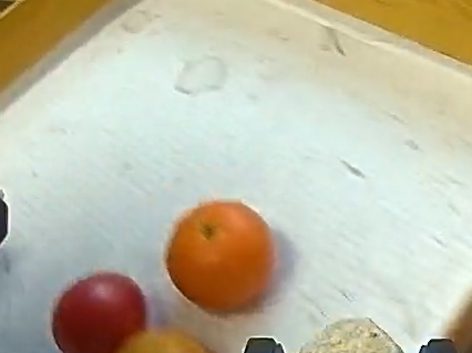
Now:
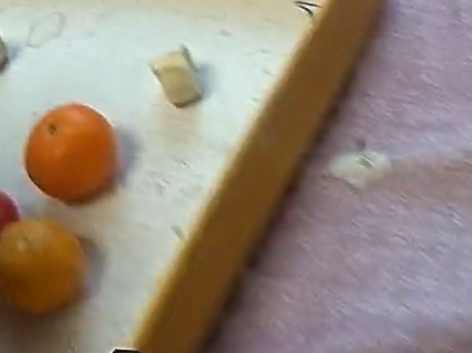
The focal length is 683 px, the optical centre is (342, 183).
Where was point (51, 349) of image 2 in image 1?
out of view
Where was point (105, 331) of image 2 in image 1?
out of view
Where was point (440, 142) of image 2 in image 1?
out of view
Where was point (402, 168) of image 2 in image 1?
out of view
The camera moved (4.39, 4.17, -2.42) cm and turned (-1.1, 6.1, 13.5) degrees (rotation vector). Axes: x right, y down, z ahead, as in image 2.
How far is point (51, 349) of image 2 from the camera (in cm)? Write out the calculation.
In image 1: out of view, so can't triangulate
Depth ≈ 20.7 cm
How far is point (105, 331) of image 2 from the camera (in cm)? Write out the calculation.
In image 1: out of view, so can't triangulate
Depth ≈ 20.9 cm
